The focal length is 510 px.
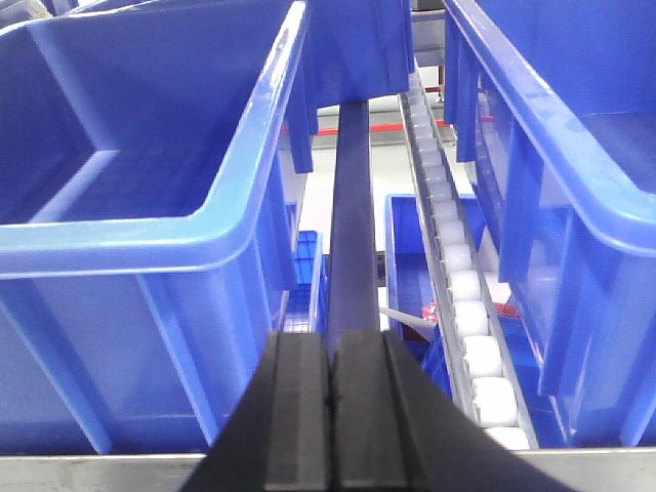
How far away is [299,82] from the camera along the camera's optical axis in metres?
0.489

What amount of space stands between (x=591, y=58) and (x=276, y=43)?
0.387 meters

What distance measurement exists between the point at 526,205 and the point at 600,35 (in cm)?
35.8

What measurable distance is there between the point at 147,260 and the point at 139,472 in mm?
153

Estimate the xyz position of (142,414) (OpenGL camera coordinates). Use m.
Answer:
(-0.099, -0.101, -0.277)

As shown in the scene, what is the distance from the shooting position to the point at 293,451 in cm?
7.5

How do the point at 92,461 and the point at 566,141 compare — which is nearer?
the point at 566,141

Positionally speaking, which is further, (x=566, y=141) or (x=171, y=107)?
(x=171, y=107)

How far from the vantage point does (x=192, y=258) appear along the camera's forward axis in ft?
0.634

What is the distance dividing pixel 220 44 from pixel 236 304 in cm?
43.6

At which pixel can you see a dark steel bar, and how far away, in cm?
[354, 227], 44.8 cm

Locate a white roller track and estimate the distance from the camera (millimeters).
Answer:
[460, 296], 404 millimeters

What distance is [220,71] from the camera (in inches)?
23.74

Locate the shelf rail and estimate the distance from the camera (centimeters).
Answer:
[92,472], 28.3 centimeters

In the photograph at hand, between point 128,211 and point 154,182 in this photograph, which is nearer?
point 128,211

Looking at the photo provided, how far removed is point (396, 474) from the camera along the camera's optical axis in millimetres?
72

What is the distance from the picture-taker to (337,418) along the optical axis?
0.085m

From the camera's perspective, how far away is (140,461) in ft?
0.917

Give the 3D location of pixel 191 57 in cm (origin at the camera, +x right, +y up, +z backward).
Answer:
(-15.8, 19.9, -59.6)

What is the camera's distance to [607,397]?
0.823 feet
